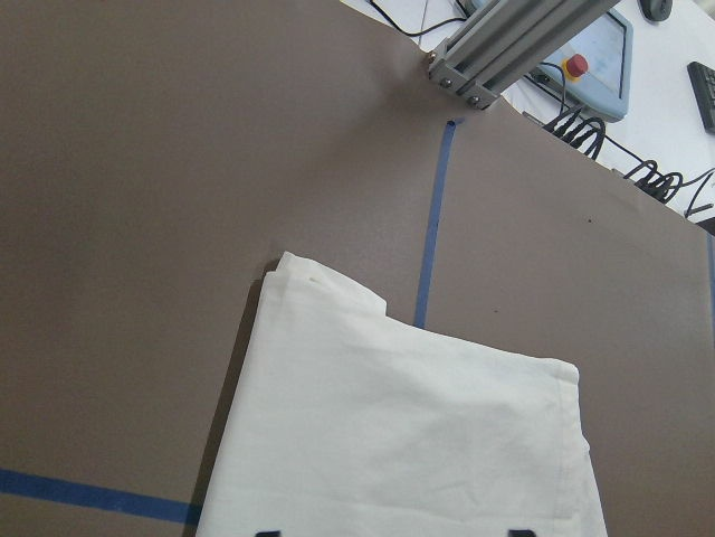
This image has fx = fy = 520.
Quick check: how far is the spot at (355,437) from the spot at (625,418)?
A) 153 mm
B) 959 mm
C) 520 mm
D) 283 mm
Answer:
D
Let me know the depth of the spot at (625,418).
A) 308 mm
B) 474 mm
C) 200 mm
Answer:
B
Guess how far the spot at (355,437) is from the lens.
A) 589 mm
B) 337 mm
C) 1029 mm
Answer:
B
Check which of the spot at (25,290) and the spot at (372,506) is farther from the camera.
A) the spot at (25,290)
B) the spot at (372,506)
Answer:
B
